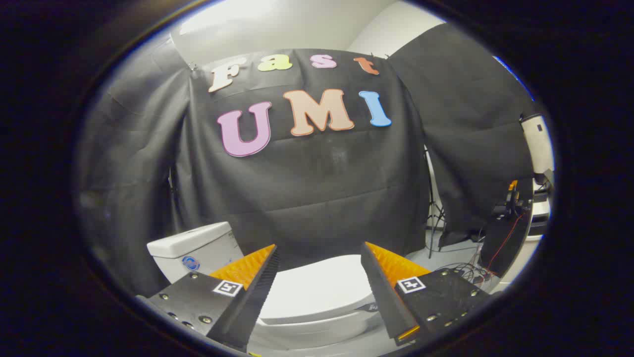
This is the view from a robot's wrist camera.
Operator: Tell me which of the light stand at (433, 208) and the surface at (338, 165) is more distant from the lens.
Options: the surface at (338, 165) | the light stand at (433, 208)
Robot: the light stand at (433, 208)
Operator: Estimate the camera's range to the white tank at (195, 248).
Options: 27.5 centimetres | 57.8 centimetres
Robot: 27.5 centimetres
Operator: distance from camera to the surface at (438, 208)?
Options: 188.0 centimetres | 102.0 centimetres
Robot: 102.0 centimetres
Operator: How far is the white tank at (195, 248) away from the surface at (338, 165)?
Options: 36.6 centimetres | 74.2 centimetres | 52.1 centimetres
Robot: 74.2 centimetres
